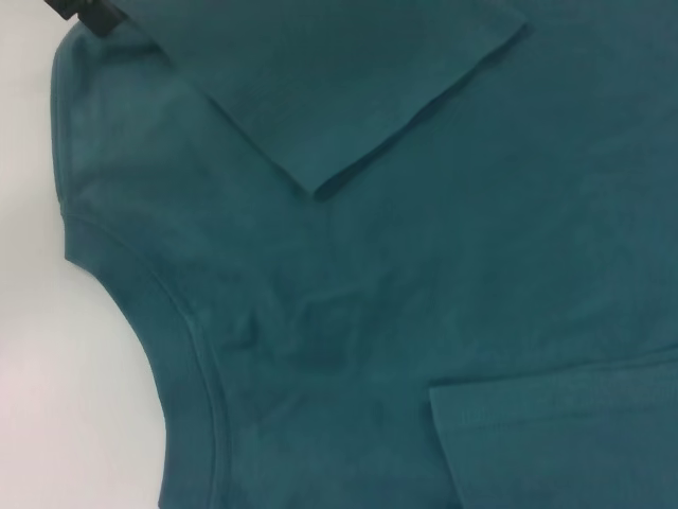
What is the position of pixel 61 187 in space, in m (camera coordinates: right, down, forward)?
(-0.161, -0.040, 0.368)

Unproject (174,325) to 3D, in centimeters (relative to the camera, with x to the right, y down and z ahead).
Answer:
(-8.6, 3.4, 32.4)

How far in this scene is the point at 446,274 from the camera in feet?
1.12

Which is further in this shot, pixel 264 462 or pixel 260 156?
pixel 260 156

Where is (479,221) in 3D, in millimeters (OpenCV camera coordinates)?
(75, -20, 358)

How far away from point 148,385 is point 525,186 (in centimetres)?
23.1

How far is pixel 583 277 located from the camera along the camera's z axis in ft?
1.12

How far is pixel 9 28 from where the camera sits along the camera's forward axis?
0.42m

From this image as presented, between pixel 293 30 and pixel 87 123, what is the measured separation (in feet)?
0.47

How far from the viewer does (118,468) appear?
0.30m

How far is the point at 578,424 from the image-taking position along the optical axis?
0.30 metres

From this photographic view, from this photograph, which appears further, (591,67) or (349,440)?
(591,67)

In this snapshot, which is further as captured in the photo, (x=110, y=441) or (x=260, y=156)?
(x=260, y=156)

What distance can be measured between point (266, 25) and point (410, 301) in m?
0.21

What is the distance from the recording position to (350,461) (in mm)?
295

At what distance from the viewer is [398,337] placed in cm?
32.4

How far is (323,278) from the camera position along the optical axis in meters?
0.34

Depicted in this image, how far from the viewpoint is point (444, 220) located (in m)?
0.36

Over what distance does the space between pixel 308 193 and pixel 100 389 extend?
14.9 centimetres

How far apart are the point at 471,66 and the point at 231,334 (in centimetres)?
22.8

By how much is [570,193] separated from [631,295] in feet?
0.22
